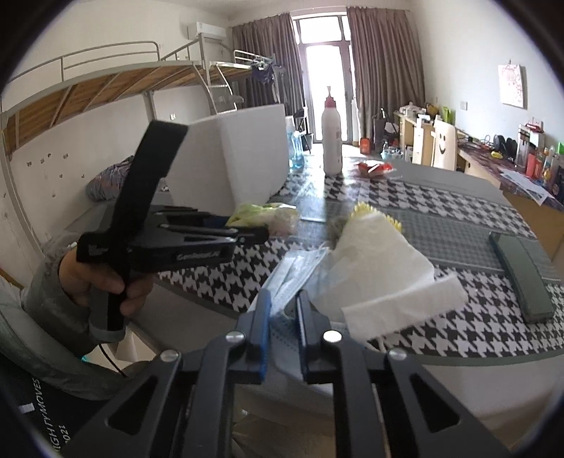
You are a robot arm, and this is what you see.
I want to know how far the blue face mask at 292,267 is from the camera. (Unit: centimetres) 15.3 centimetres, roughly.
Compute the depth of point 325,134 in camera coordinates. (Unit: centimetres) About 39.8 centimetres.
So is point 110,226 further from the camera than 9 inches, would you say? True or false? False.
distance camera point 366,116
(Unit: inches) 117.0 inches, roughly.
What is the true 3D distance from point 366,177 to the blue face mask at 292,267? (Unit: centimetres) I get 35.1 centimetres.
